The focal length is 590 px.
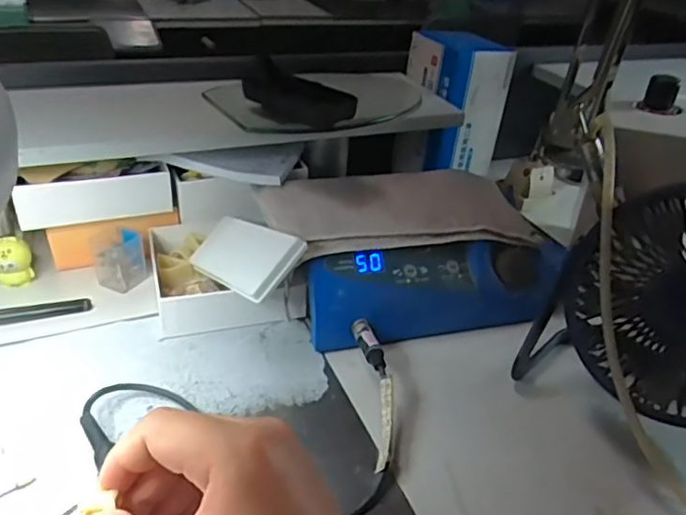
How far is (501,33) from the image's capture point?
1668 mm

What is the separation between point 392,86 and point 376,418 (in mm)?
462

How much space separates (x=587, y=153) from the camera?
50.4 cm

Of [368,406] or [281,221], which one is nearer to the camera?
[368,406]

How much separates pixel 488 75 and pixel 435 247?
0.820ft

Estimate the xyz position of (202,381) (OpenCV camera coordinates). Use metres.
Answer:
(-0.109, 0.097, 0.459)

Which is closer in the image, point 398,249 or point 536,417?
point 536,417

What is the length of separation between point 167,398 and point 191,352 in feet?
0.176

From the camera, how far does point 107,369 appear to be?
46.1 cm

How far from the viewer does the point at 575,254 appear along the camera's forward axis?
45.1cm

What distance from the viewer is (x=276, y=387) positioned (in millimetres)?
459

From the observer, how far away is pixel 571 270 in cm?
44.7

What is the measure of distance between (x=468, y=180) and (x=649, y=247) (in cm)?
23.7

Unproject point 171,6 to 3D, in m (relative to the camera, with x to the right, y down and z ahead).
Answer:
(-0.478, -0.703, 1.654)

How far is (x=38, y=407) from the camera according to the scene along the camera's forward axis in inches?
16.80

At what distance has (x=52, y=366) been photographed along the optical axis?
1.513 ft

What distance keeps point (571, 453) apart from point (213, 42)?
1.494 meters

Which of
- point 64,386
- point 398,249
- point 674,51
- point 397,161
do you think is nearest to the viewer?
point 64,386

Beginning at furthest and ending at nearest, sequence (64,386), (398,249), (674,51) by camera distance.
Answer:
(674,51) → (398,249) → (64,386)

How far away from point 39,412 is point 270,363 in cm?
16.9

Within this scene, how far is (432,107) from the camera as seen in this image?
2.080 ft

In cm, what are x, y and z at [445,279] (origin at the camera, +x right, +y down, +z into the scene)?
(9.0, 2.0, 51.4)
